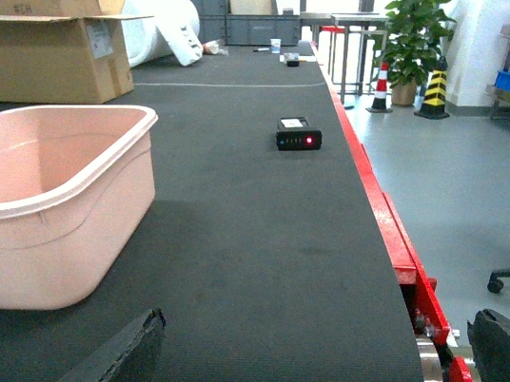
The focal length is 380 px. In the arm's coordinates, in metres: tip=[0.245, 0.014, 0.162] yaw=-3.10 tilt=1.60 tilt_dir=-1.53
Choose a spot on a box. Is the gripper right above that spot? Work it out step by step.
Box: pixel (46, 201)
Where the gripper would land: below the image
Gap right in the image ~ -0.203 m
Gap up in the image ~ 0.204 m
Image right, in the arm's axes = (cos(yaw), sin(yaw)) = (cos(-3.10), sin(-3.10)) = (-0.999, -0.042)
Image up, in the arm's axes = (-sin(yaw), cos(yaw)) = (0.042, -0.999)
Move = gap right * image right + gap up * image up = -0.203 * (-0.999, -0.042) + 0.204 * (0.042, -0.999) = (0.211, -0.195) m
Target = tip + move = (0.245, 0.014) + (0.211, -0.195) = (0.456, -0.181) m
Distance to move = sqrt(0.211**2 + (-0.195)**2) = 0.287 m
Lined up (within 0.02 m)? 0.287 >= 0.02, so no
